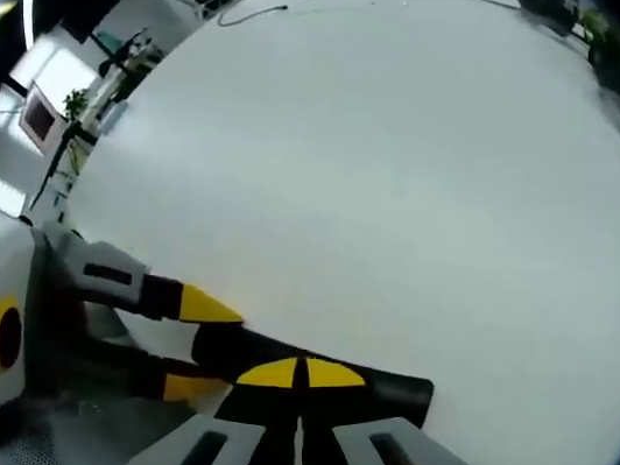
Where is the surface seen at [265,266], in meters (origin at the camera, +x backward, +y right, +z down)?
(-0.165, -0.031, 0.023)

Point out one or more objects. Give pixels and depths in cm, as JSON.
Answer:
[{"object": "remote", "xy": [396, 392], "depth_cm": 10.2}]

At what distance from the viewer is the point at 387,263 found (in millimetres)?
140

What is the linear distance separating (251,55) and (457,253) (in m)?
0.380

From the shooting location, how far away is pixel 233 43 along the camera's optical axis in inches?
14.17

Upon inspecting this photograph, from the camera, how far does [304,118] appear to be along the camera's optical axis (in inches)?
8.10

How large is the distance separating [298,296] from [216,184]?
13.0 centimetres

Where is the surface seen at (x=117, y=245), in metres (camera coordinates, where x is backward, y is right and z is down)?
(-0.244, -0.245, 0.014)

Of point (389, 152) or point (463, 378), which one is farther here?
point (389, 152)

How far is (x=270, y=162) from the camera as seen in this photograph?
19.8cm

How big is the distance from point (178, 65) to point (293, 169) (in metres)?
0.527

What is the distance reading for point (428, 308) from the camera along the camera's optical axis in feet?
0.405

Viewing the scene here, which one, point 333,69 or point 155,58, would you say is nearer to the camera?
point 333,69

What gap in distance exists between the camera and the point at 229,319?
0.139 metres

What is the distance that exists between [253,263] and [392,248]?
0.307ft

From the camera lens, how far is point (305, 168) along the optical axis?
0.184 m

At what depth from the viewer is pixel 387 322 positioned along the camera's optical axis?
0.421ft

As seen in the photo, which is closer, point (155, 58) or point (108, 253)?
point (108, 253)
